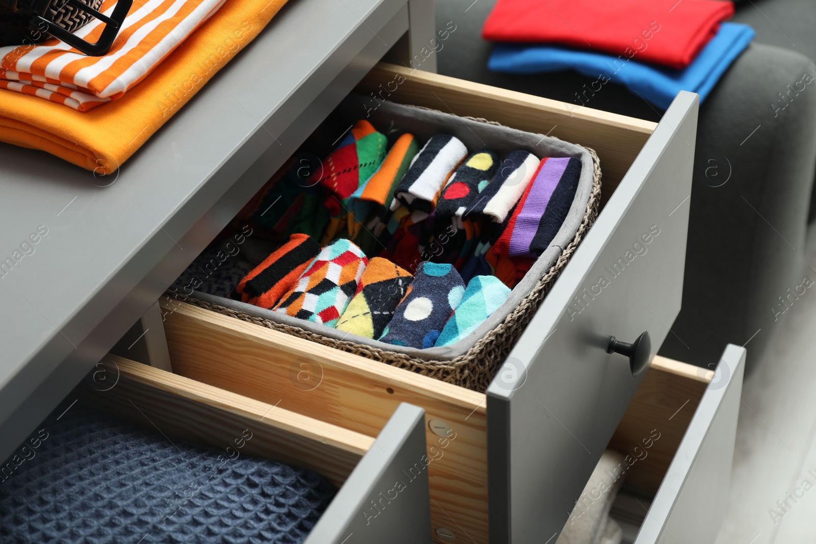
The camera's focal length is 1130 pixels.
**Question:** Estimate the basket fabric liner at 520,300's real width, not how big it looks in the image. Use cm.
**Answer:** about 26.0 cm

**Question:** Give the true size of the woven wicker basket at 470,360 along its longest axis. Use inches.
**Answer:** about 13.4 in

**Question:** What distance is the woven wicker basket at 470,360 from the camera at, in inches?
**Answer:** about 34.1 in

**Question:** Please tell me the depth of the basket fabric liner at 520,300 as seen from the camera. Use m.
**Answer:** about 0.893 m

